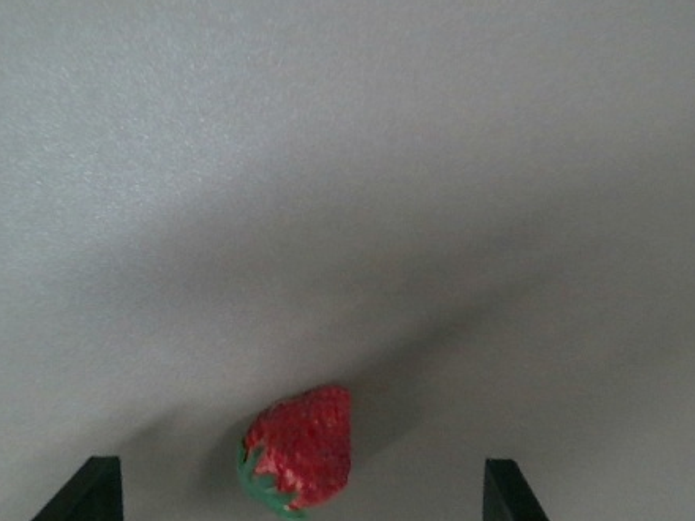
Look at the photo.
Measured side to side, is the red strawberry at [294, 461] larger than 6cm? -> no
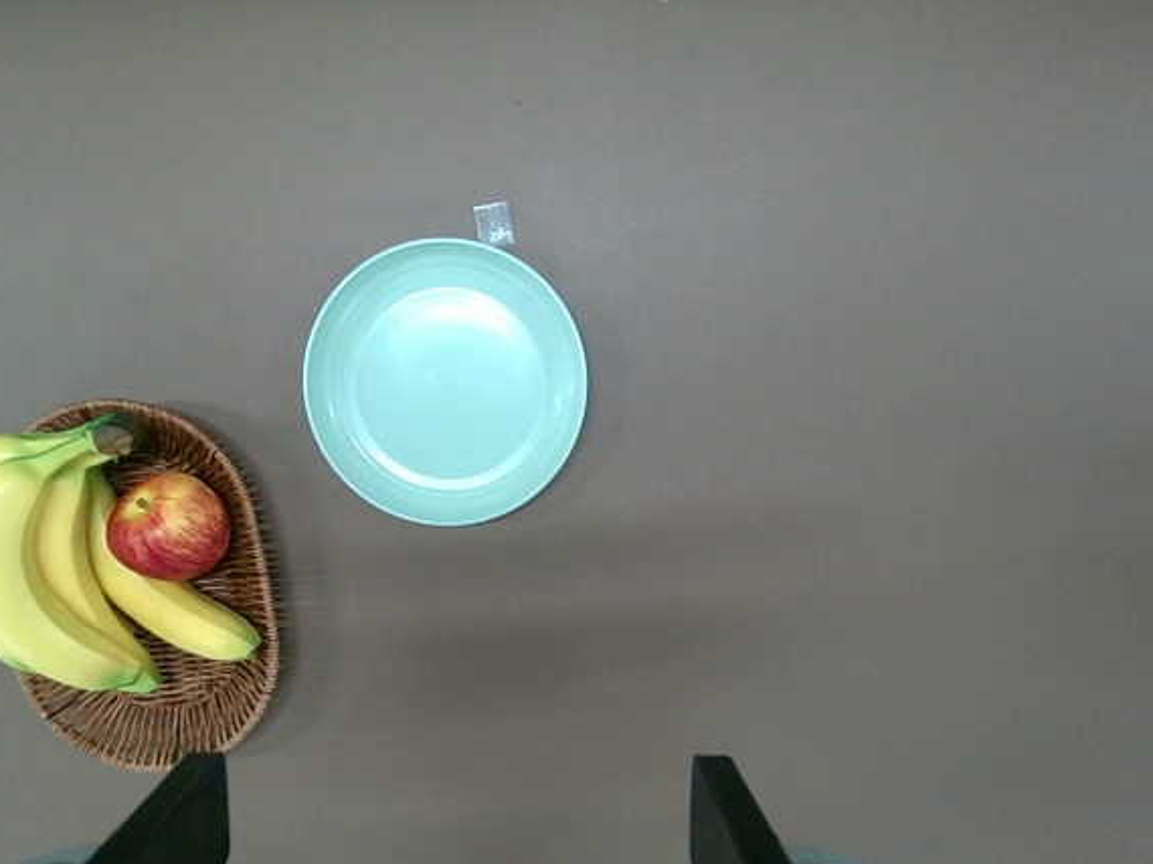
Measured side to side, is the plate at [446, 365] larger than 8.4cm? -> yes
